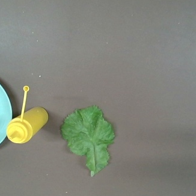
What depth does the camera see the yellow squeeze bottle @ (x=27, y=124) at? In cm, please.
Estimated at 41.5 cm.
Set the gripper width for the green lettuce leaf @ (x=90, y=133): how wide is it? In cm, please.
My estimate is 11.2 cm.
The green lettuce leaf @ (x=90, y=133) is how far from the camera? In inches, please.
Roughly 21.5 in.
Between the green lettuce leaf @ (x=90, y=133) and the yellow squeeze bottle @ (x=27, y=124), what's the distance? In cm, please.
They're about 17.4 cm apart.
